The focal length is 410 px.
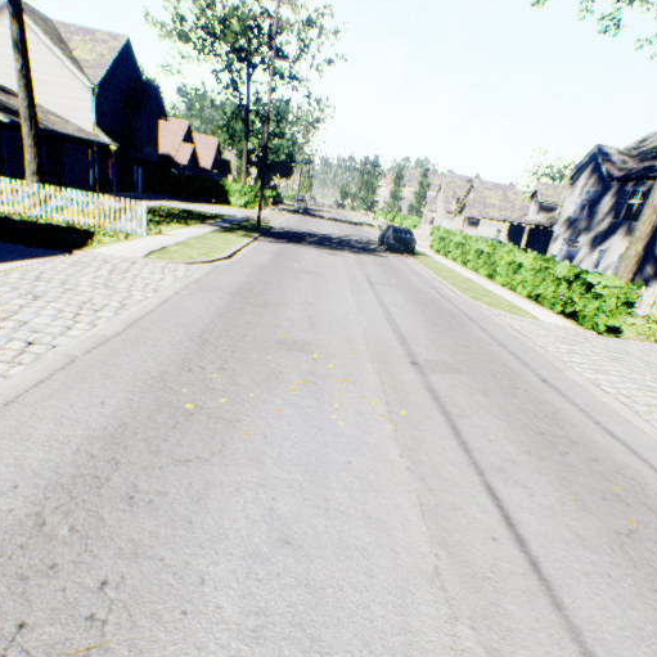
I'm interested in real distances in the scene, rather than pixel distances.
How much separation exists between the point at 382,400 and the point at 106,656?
4.41 meters

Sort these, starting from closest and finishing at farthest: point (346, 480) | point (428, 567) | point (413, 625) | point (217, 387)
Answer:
point (413, 625) < point (428, 567) < point (346, 480) < point (217, 387)

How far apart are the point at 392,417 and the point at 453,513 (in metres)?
1.87

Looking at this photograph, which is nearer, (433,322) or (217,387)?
(217,387)

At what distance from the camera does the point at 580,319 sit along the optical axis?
13.5 meters

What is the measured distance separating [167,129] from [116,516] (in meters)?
54.1

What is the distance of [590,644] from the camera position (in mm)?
2731

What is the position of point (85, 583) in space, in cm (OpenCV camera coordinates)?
(-163, 172, 271)

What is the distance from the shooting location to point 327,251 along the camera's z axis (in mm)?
22193

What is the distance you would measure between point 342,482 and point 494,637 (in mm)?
1835

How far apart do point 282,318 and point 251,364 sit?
111 inches

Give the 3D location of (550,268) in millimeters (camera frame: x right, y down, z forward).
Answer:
(8699, -2314, 15927)

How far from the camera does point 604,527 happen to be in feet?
13.1

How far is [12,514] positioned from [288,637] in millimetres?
2343

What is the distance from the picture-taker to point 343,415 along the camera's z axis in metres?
5.45

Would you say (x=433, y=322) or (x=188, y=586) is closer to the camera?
(x=188, y=586)

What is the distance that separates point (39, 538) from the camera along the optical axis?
301 cm

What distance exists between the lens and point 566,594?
3.13 m

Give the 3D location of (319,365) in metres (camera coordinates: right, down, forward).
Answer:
(-0.14, 0.66, 7.00)

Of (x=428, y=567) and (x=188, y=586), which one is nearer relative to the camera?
(x=188, y=586)

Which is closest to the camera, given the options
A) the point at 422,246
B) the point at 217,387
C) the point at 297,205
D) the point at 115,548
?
the point at 115,548

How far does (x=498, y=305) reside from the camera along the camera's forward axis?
1471 cm

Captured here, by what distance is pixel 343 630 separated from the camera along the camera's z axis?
2610 millimetres
